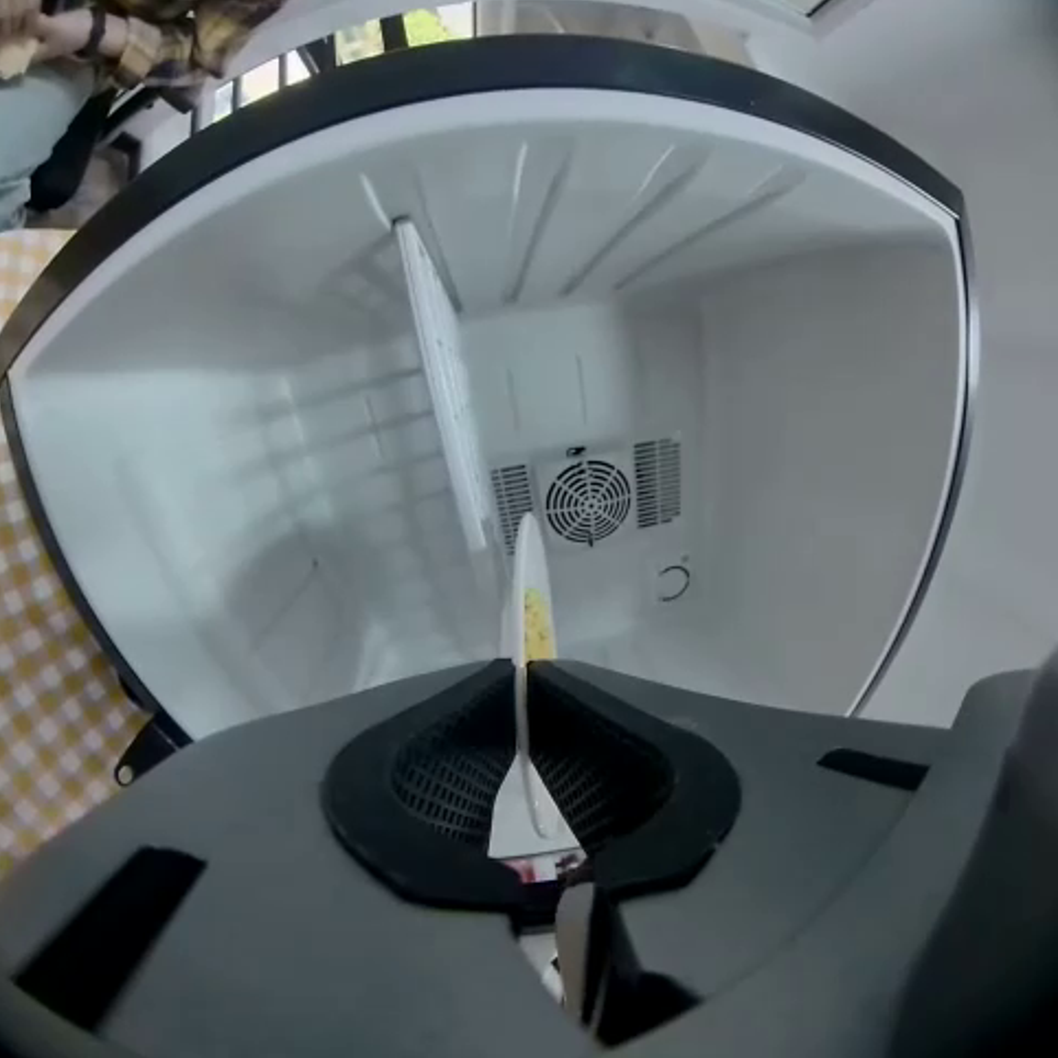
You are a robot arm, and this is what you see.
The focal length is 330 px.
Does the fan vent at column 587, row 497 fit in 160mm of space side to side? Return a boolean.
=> true
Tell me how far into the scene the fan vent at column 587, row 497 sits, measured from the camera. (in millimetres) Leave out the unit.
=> 299
